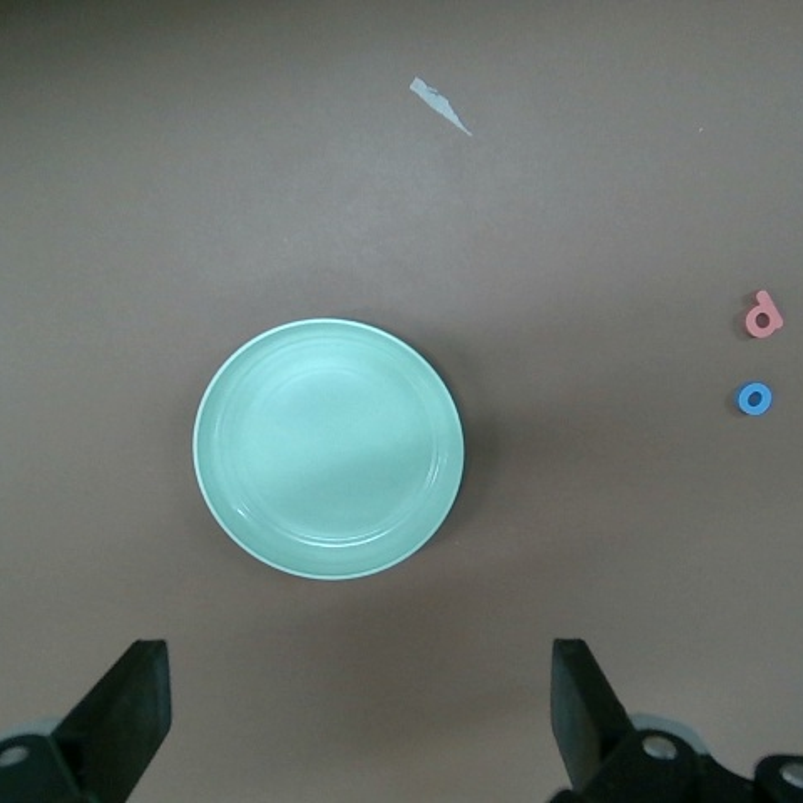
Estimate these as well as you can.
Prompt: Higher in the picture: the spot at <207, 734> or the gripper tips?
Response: the gripper tips

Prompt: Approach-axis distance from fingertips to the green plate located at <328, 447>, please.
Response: approx. 33.3 centimeters

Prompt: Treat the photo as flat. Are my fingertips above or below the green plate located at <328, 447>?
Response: below

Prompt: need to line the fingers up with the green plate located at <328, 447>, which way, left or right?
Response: left

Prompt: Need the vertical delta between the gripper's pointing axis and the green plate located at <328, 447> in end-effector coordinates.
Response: up 0.4 centimeters

